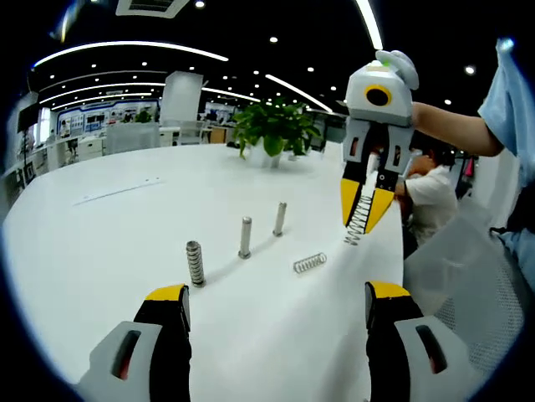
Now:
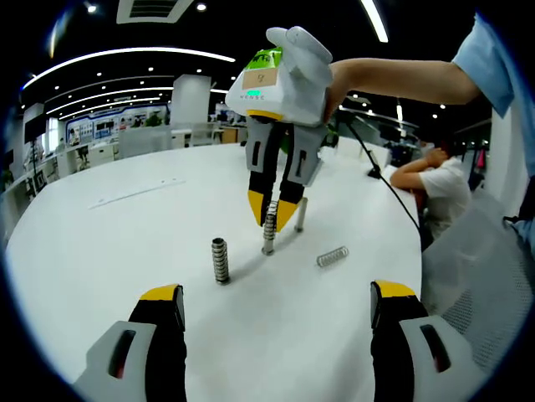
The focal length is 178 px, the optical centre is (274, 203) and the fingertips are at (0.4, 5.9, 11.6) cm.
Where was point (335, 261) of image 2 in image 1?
[312, 267]
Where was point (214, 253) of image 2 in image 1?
[189, 256]
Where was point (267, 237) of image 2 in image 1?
[244, 240]
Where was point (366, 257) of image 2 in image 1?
[345, 264]
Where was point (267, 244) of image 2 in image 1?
[244, 248]
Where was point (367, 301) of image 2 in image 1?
[357, 304]
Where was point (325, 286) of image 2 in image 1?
[304, 291]
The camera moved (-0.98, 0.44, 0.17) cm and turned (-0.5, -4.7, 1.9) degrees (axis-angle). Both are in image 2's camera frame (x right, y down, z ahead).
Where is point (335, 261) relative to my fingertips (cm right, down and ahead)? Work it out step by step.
Same point in image 1: (312, 267)
Lens distortion: small
Corrected for the turn = (312, 267) rotated by (0.5, 4.7, -1.9) degrees = (330, 265)
Parallax in x = 330 - 335 = -5 px, too small to triangulate
Depth ≈ 23.5 cm
Right of the camera ≈ 8.7 cm
Down from the camera ≈ 8.4 cm
Offset = (right, down, depth) - fingertips = (8.7, 8.4, 23.5) - (0.4, 5.9, 11.6) = (8.3, 2.5, 11.9) cm
Would the fingertips close on that exact spot? no
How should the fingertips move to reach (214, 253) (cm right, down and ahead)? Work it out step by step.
Same point in image 1: (189, 256)
Lens distortion: too large to triangulate
Depth ≈ 16.1 cm
Right of the camera ≈ -5.9 cm
Down from the camera ≈ 4.9 cm
Offset = (right, down, depth) - fingertips = (-5.9, 4.9, 16.1) - (0.4, 5.9, 11.6) = (-6.3, -1.0, 4.5) cm
Would the fingertips close on that exact spot? no
